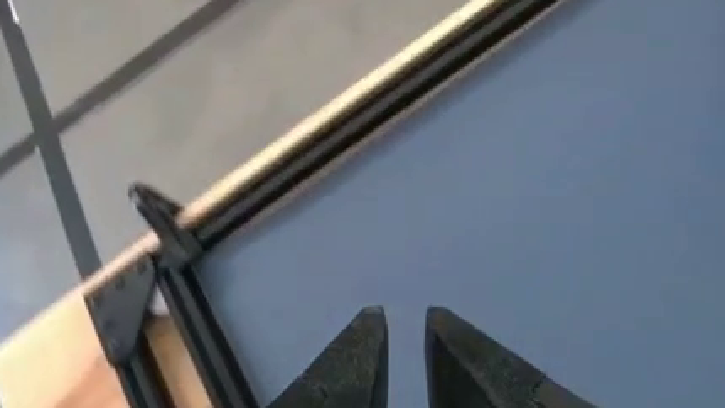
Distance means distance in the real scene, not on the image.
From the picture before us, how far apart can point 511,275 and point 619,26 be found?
18.3 centimetres

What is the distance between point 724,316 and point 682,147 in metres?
0.102

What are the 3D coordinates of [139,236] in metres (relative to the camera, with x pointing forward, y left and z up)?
(1.432, 0.591, -0.088)

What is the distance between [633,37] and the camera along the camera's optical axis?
0.363 m

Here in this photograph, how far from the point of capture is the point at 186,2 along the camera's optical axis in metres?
1.663

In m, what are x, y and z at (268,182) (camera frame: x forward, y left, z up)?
(0.392, 0.067, 0.015)

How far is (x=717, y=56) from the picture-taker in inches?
13.51

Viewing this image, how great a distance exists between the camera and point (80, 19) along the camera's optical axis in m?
1.793

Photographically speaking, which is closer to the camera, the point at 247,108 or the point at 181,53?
the point at 247,108

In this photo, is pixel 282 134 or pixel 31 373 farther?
pixel 282 134

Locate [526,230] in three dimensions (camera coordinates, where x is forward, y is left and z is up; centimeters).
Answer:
(34.3, -10.3, -1.7)

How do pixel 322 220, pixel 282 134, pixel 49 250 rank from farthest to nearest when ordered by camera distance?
pixel 49 250, pixel 282 134, pixel 322 220

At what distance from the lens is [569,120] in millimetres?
358

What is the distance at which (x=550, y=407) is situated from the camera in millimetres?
65

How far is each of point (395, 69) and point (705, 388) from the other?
271mm

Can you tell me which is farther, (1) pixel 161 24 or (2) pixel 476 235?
(1) pixel 161 24

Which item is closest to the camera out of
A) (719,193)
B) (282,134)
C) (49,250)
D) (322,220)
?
(719,193)

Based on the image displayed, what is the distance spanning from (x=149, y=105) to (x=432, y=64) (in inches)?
54.05

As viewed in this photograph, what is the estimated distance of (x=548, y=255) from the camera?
0.334m

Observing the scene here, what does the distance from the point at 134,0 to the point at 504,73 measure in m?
1.678

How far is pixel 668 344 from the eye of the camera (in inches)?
11.78

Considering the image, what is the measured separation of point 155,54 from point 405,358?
5.052 ft

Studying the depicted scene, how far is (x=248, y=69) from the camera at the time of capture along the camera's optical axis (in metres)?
1.493
